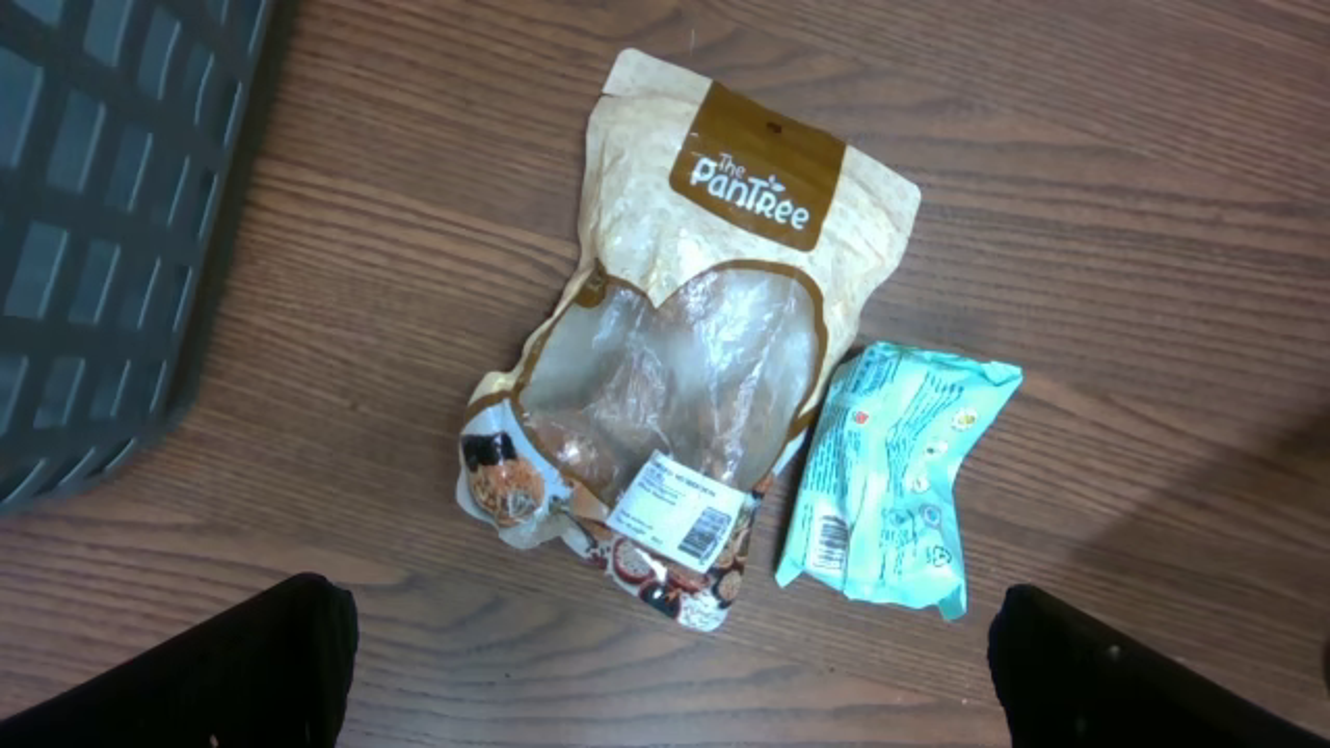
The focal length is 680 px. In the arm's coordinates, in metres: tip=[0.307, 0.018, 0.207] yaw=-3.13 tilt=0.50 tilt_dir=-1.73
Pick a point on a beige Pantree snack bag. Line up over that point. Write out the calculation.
Beige Pantree snack bag: pixel (630, 437)
Going straight down, the gripper lands at: (622, 474)
Gap right in the image ≈ 0.003 m
Gap up in the image ≈ 0.015 m
Image right, in the arm's axes = (cos(yaw), sin(yaw)) = (cos(-3.13), sin(-3.13)) = (-1.000, -0.012)
Image up, in the arm's axes = (-sin(yaw), cos(yaw)) = (0.012, -1.000)
Move = gap right * image right + gap up * image up = 0.003 * (-1.000, -0.012) + 0.015 * (0.012, -1.000) = (-0.003, -0.015) m
Target = tip + move = (0.307, 0.018) + (-0.003, -0.015) = (0.304, 0.003) m
Distance to move = sqrt((-0.003)^2 + (-0.015)^2) = 0.015 m
Lined up to begin with (within 0.02 m)? 0.015 < 0.02, so yes
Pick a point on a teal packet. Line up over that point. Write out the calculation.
Teal packet: pixel (917, 402)
Going straight down, the gripper lands at: (622, 474)
Gap right in the image ≈ 0.124 m
Gap up in the image ≈ 0.030 m
Image right, in the arm's axes = (cos(yaw), sin(yaw)) = (cos(-3.13), sin(-3.13)) = (-1.000, -0.012)
Image up, in the arm's axes = (-sin(yaw), cos(yaw)) = (0.012, -1.000)
Move = gap right * image right + gap up * image up = 0.124 * (-1.000, -0.012) + 0.030 * (0.012, -1.000) = (-0.124, -0.031) m
Target = tip + move = (0.307, 0.018) + (-0.124, -0.031) = (0.183, -0.013) m
Distance to move = sqrt((-0.124)^2 + (-0.031)^2) = 0.128 m
Lined up to begin with (within 0.02 m)? 0.128 >= 0.02, so no
